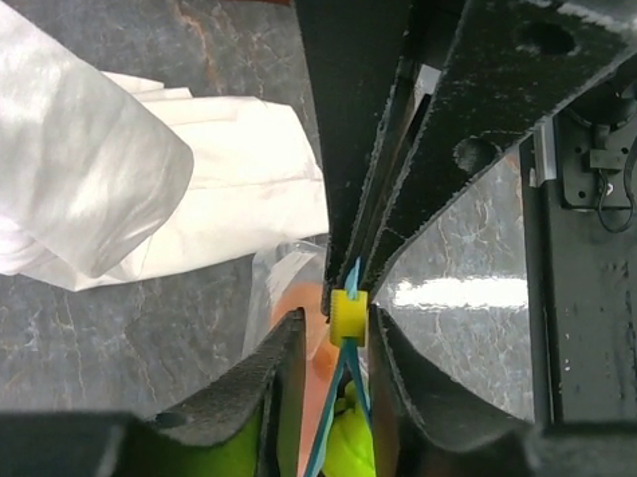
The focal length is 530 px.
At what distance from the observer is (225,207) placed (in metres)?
0.44

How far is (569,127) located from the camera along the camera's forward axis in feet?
1.44

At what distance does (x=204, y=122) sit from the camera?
447mm

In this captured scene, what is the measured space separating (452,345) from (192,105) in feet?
0.96

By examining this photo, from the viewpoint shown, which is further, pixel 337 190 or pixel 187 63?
pixel 187 63

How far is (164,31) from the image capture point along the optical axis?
49.7 cm

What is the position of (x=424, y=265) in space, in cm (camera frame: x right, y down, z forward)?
(8.7, 2.3, 42.7)

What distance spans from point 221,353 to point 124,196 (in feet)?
0.78

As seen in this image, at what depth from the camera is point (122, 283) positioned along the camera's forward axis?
43.6 centimetres

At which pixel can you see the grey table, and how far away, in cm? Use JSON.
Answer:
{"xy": [67, 361], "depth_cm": 42.3}

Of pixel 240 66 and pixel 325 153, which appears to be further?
pixel 240 66

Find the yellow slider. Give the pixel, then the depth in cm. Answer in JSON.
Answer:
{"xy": [348, 318], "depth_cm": 13.3}

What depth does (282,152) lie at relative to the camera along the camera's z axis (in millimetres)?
448

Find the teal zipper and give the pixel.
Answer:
[322,432]

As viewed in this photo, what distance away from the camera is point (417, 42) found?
0.08 m

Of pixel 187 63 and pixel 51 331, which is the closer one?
pixel 51 331

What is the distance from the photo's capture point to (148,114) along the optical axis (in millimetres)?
215

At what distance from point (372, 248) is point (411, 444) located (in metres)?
0.07

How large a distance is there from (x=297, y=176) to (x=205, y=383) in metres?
0.18

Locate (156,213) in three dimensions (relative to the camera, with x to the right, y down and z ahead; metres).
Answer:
(-0.068, -0.010, 0.225)
